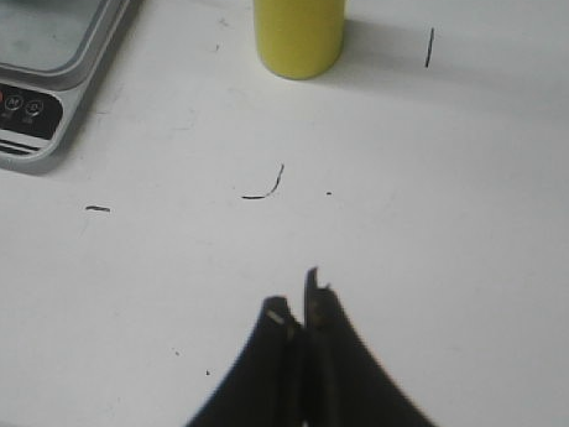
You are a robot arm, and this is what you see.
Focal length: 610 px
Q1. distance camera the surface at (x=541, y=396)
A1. 34.4 centimeters.

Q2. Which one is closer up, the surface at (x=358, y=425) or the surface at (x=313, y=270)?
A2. The surface at (x=358, y=425).

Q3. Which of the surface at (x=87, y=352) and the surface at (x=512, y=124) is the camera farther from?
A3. The surface at (x=512, y=124).

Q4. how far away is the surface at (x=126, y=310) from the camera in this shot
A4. 36.5 centimeters.

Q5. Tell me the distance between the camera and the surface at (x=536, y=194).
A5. 39.8 centimeters.

